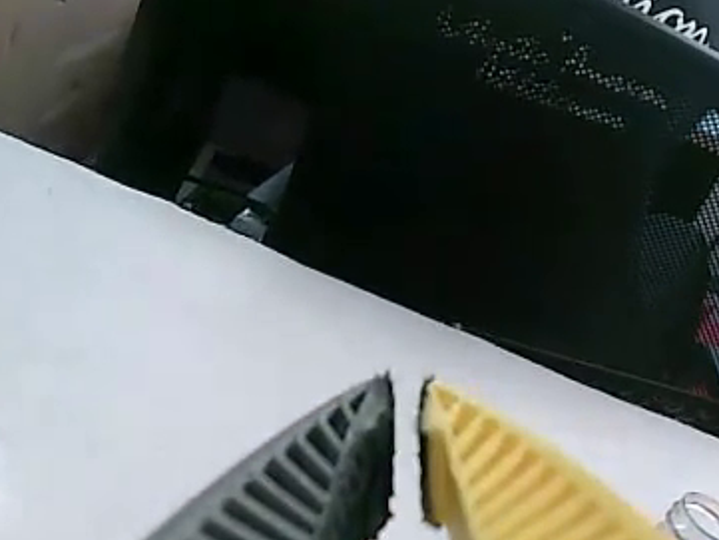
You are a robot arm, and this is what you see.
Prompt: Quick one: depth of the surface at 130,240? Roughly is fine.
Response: 46 cm

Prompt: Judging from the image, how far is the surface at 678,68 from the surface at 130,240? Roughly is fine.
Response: 34 cm

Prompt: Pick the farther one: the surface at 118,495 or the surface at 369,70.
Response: The surface at 369,70

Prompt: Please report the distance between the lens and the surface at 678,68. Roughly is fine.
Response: 54 cm

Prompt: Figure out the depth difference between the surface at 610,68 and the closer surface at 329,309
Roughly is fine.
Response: 9 cm

